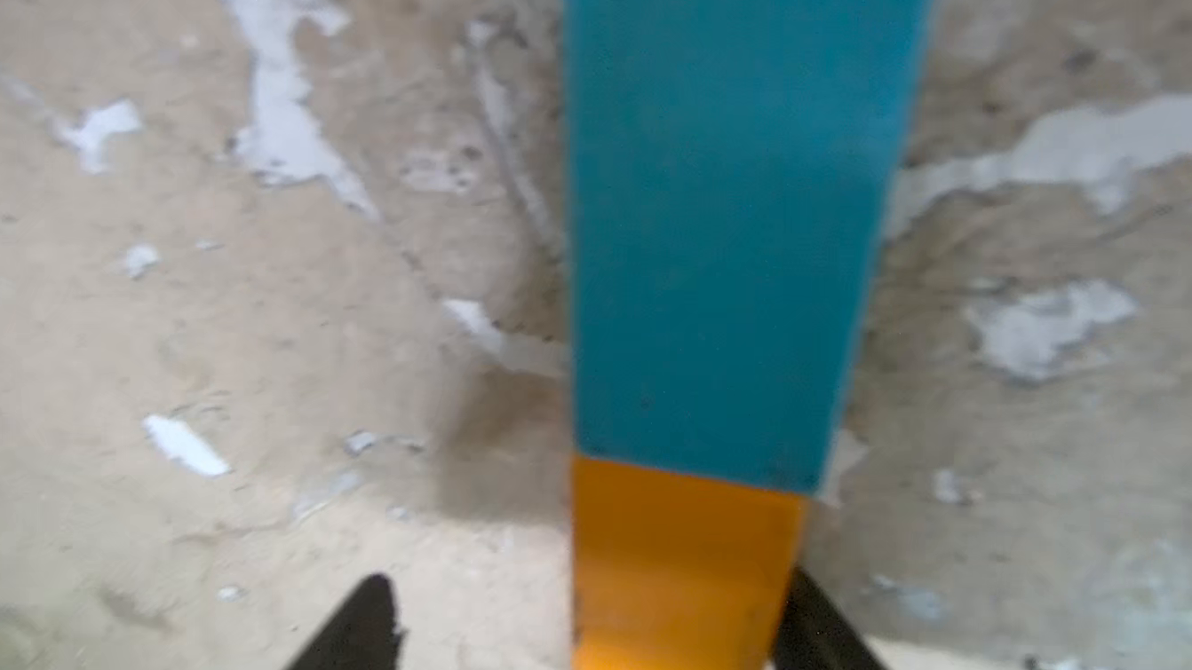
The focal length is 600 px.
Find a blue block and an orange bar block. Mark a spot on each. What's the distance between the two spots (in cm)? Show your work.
Blue block: at (694, 303), depth ≈ 6.0 cm
Orange bar block: at (682, 544), depth ≈ 7.5 cm
Gap in the image plane ≈ 2.9 cm
Depth gap = 7.5 - 6.0 = 1.5 cm
Straight-line distance = √(gap in the image plane² + depth gap²) = √(2.9² + 1.5²) = 3.3 cm
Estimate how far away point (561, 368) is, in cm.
8.7
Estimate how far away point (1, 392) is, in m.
0.126
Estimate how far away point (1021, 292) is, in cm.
6.7
